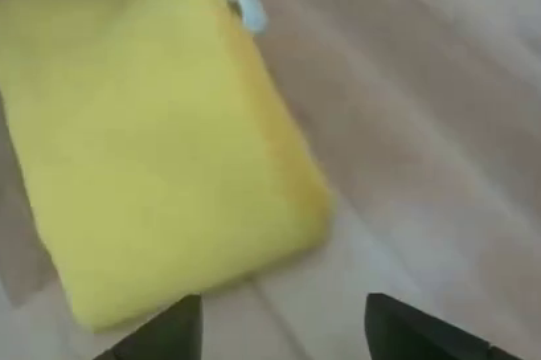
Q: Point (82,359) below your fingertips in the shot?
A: Yes.
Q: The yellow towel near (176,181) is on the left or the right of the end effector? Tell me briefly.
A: Left, no doubt.
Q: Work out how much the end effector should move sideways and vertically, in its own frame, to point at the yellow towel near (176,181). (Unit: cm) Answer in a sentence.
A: You'd move 3.4cm to the left and 2.1cm up.
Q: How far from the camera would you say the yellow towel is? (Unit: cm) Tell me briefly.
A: 14.8cm, roughly.
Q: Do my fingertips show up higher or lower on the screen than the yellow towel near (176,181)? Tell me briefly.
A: In the image, the fingertips appear lower than the yellow towel near (176,181).
